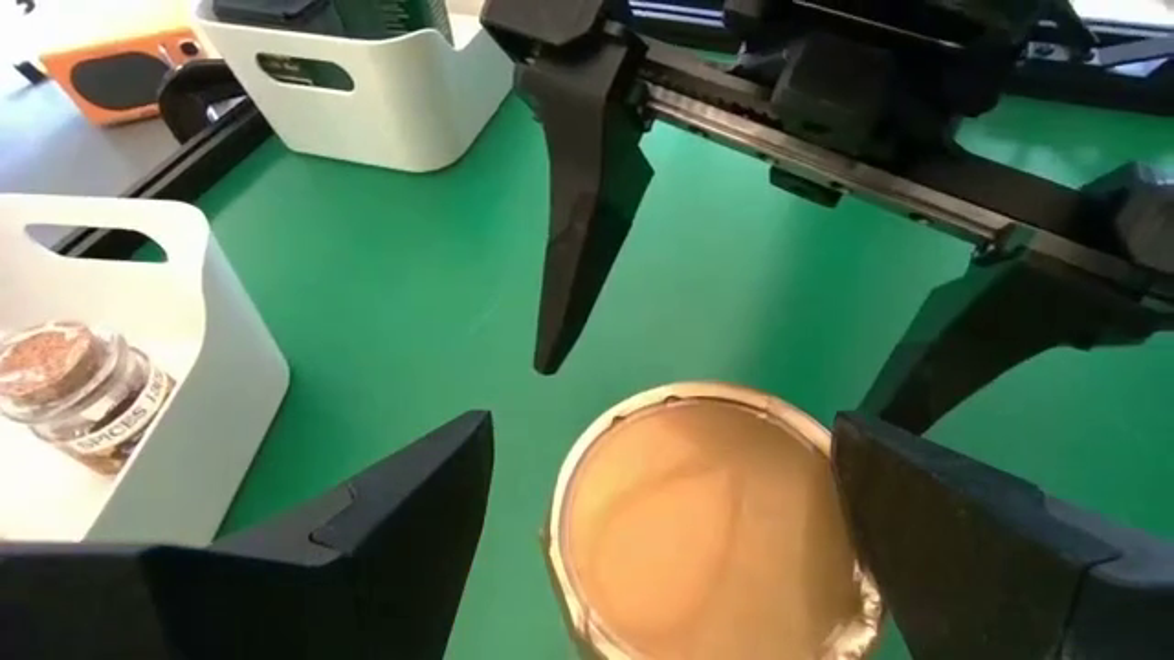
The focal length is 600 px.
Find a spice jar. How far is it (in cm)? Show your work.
Pixel: (83, 385)
Edges: (42, 437), (108, 333)
Size in the image = sqrt((108 - 42)**2 + (437 - 333)**2) = 123 px
True size ~ 4.0 cm
Depth = focal length * true size / size in the image = 600 * 4.0 / 123 = 19.5 cm
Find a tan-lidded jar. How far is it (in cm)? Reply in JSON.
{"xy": [707, 571], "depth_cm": 10.6}
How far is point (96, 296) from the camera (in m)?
0.251
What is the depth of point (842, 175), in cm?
14.6
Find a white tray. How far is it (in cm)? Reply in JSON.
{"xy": [222, 358], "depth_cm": 20.8}
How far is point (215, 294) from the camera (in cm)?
20.1
